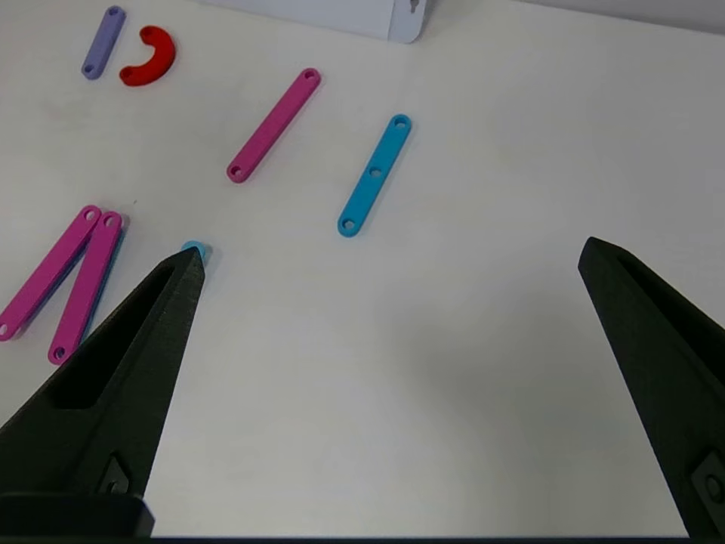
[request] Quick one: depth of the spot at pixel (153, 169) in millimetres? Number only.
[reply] 431
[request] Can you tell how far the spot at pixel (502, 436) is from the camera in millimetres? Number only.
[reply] 328
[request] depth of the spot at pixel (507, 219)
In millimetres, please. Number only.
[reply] 383
